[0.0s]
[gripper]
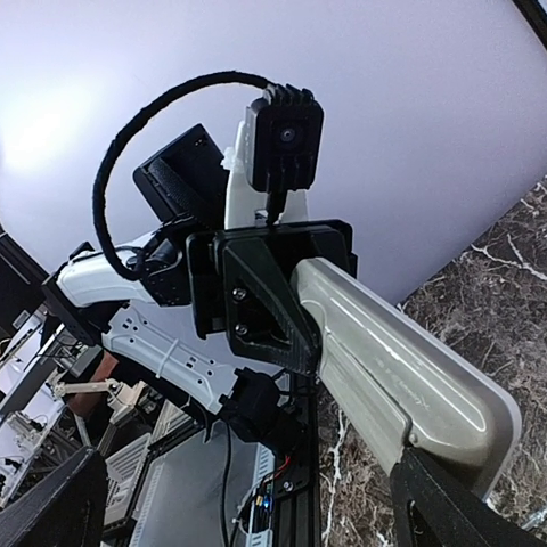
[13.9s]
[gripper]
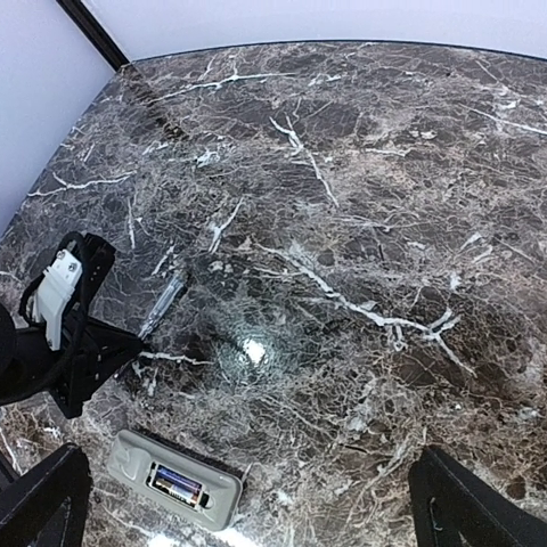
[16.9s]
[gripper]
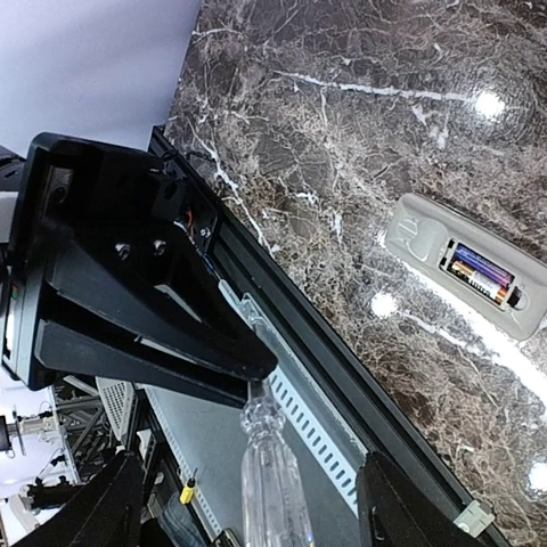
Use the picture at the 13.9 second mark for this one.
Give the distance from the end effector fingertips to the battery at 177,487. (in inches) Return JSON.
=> {"answer_in": 9.2}
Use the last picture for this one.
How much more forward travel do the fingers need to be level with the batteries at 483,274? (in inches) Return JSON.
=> {"answer_in": 5.3}
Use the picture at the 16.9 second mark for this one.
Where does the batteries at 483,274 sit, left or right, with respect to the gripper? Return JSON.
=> {"answer": "right"}
